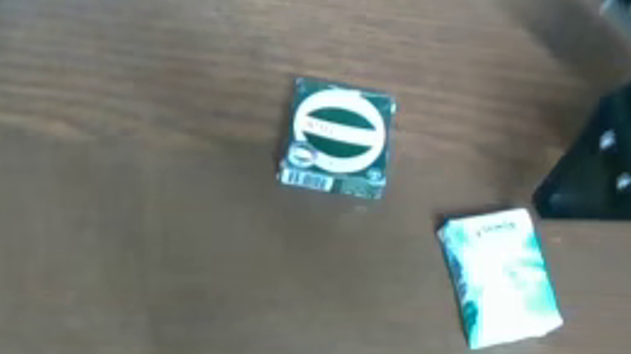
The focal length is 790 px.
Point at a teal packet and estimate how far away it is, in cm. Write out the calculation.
Position in the image: (491, 246)
Edges: (483, 216), (518, 340)
Span in the image = √((518 − 483)² + (340 − 216)²) = 129 px
Real span ≈ 7.6 cm
Distance = focal length × real span ÷ span in the image = 790 × 7.6 ÷ 129 = 46.5 cm
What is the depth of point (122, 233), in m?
0.463
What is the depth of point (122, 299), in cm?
45.1
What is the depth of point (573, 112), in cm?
53.5
